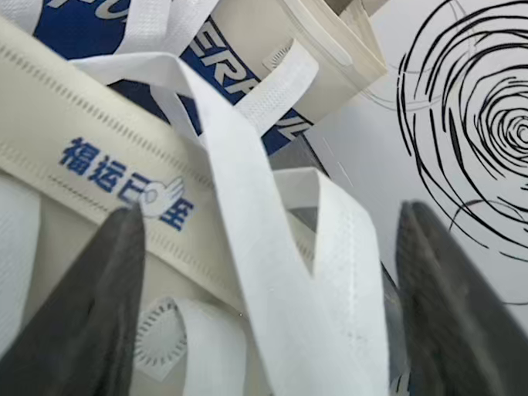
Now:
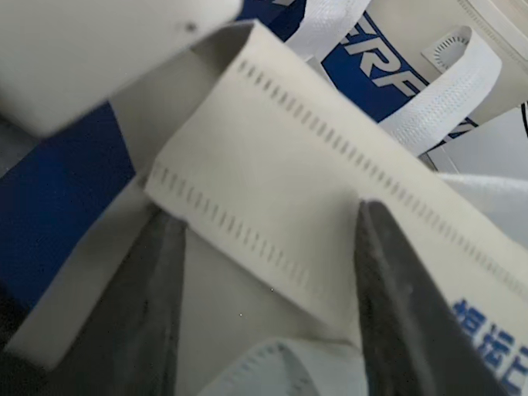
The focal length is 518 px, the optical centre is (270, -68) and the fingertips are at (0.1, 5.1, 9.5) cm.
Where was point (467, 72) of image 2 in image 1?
[286, 75]
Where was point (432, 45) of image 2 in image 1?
[270, 55]
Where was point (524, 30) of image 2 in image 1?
[338, 39]
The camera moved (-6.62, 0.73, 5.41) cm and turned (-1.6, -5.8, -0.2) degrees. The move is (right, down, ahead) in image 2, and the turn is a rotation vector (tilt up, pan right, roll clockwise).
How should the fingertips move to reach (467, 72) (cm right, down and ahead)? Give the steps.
In image 1: (286, 75)
Lens distortion: small
Without the rotation = (286, 75) rotated by (1.6, 5.8, 0.2) degrees = (338, 61)
Disparity in x = 338 - 467 = -129 px
Pixels from centre = 338 - 270 = 68 px
Depth = (focal length * move right - pixels from centre * move ahead) / disparity = (518 * (-6.62) - 68 * 5.41) / (-129) = (-3429.16 - 367.88) / (-129) = -3797.04 / (-129) = 29.4 cm
Right of the camera: about 11.2 cm
Down from the camera: about 7.4 cm
Offset = (right, down, depth) - fingertips = (11.2, 7.4, 29.4) - (0.1, 5.1, 9.5) = (11.1, 2.3, 19.9) cm
Would closing now pinch that exact spot? no
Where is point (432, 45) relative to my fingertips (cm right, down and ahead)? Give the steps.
In image 1: (270, 55)
Lens distortion: small
Without the rotation = (270, 55) rotated by (1.6, 5.8, 0.2) degrees = (322, 40)
Disparity in x = 322 - 432 = -110 px
Pixels from centre = 322 - 270 = 52 px
Depth = (focal length * move right - pixels from centre * move ahead) / disparity = (518 * (-6.62) - 52 * 5.41) / (-110) = (-3429.16 - 281.32) / (-110) = -3710.48 / (-110) = 33.7 cm
Right of the camera: about 10.6 cm
Down from the camera: about 6.9 cm
Offset = (right, down, depth) - fingertips = (10.6, 6.9, 33.7) - (0.1, 5.1, 9.5) = (10.5, 1.8, 24.2) cm
Would closing now pinch that exact spot? no
